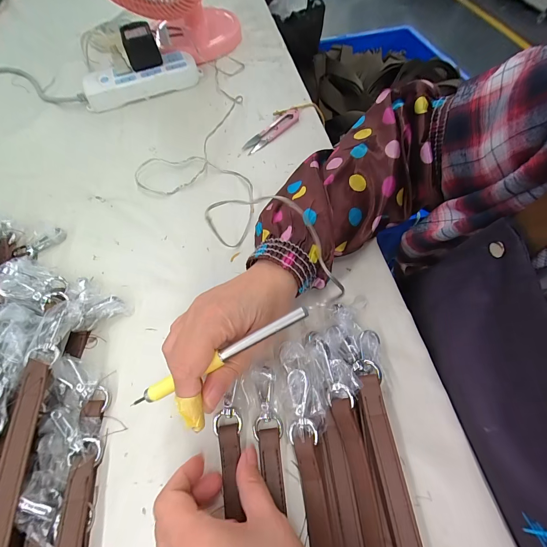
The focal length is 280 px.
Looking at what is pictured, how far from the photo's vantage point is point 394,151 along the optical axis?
0.260 meters

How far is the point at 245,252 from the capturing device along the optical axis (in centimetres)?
30.8

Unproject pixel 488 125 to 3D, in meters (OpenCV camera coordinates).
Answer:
(0.167, -0.115, 0.221)

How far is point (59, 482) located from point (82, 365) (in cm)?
8.7

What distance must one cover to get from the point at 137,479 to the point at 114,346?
11.2cm

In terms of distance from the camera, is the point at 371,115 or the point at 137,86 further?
the point at 137,86

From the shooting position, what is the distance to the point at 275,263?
0.230 m

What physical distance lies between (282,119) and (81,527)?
1.570 ft

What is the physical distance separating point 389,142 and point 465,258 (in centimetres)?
12.4

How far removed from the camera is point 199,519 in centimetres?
16.0

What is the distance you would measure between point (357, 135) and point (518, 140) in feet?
0.431

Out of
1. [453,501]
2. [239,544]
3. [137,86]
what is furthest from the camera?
[137,86]

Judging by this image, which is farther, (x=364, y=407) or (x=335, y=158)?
(x=335, y=158)

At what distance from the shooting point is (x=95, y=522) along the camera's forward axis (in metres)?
0.203

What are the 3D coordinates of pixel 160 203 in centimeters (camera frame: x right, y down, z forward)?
(-14.2, -8.8, 35.8)

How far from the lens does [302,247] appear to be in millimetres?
239

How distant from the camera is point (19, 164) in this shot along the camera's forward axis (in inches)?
16.43

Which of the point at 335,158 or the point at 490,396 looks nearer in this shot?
the point at 490,396

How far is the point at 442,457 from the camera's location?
0.210 metres

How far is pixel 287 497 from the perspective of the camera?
0.680 ft

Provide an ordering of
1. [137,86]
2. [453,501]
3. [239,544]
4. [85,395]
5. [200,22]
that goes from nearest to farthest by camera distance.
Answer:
[239,544] < [453,501] < [85,395] < [137,86] < [200,22]

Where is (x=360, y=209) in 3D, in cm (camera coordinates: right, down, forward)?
(8.2, -6.0, 26.6)

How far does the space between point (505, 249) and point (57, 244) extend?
17.23 inches
